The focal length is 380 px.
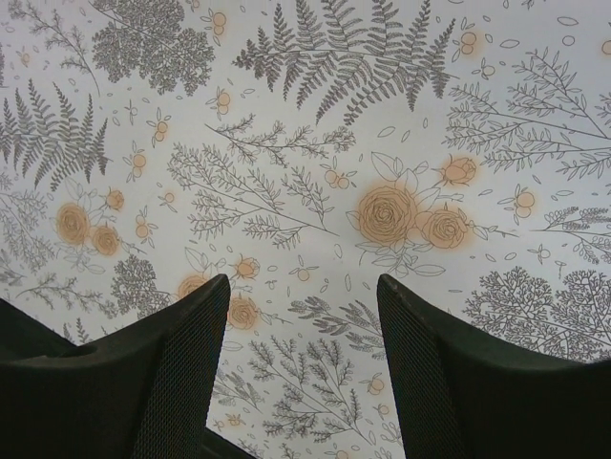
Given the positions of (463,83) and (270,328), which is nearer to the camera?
(463,83)

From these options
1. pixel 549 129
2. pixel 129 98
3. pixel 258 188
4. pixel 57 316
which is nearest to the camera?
pixel 549 129

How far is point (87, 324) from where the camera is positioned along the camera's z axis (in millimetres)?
359

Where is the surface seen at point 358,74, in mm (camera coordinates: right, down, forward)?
(37, -111, 260)

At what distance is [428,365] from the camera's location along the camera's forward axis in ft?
0.284

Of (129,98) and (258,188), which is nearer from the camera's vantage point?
(258,188)

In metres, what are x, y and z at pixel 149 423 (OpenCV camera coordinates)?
(-0.031, 0.038, 0.074)

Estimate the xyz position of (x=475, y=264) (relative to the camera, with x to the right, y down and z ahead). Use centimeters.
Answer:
(11.5, 2.1, 25.1)

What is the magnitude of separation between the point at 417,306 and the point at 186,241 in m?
0.248

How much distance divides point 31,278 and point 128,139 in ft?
0.608

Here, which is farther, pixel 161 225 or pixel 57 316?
pixel 57 316

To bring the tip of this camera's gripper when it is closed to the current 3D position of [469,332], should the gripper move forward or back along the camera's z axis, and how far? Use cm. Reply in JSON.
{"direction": "back", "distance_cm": 6.1}

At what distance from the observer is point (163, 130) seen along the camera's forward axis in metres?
0.311

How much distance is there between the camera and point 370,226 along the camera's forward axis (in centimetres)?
26.9

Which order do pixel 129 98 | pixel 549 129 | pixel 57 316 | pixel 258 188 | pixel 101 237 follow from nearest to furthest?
pixel 549 129 → pixel 258 188 → pixel 129 98 → pixel 101 237 → pixel 57 316

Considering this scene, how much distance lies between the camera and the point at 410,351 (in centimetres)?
10.2

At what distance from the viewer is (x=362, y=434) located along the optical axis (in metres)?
0.289

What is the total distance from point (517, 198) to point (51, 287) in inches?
16.40

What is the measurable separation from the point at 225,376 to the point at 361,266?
15.3 centimetres

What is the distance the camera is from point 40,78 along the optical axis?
0.343 m

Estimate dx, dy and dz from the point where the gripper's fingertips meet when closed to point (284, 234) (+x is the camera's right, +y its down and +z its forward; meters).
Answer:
(-0.015, -0.018, 0.140)

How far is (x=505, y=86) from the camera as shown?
0.235 m

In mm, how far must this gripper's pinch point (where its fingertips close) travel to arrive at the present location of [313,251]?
135

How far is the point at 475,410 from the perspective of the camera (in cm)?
6.2

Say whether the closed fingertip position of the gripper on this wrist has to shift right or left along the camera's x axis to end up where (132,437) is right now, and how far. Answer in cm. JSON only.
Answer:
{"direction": "left", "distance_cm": 3.1}

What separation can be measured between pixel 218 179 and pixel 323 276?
11.4 cm

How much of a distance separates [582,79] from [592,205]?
75 mm
